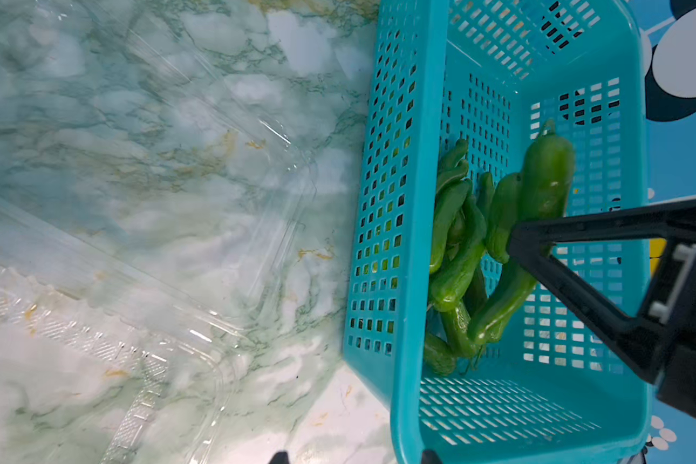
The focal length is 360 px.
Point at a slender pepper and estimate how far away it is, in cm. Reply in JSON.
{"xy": [451, 200], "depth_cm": 26.1}
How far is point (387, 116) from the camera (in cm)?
22.8
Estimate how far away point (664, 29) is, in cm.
36.9
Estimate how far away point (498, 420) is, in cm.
22.7
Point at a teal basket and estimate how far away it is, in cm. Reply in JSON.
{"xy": [509, 43], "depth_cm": 33.7}
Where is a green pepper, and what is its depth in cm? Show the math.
Position in the image: (447, 286)
Endpoints: (438, 310), (480, 213)
Size in the image = √((480 - 438)² + (310 - 213)²) = 106 px
Physical size ≈ 7.6 cm
Depth = focal length × physical size / size in the image = 360 × 7.6 / 106 = 25.8 cm
